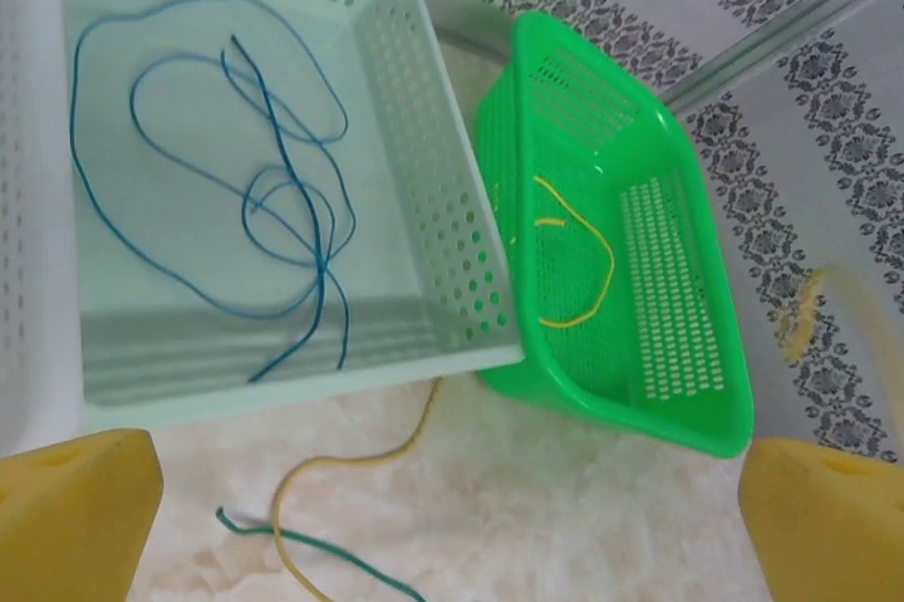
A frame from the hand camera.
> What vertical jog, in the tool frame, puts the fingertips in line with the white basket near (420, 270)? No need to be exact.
The gripper should go 13 cm down.
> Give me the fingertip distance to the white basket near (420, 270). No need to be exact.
The gap is 34 cm.
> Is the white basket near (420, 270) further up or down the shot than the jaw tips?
In the shot, the white basket near (420, 270) appears further up.
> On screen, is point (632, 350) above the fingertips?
Yes.
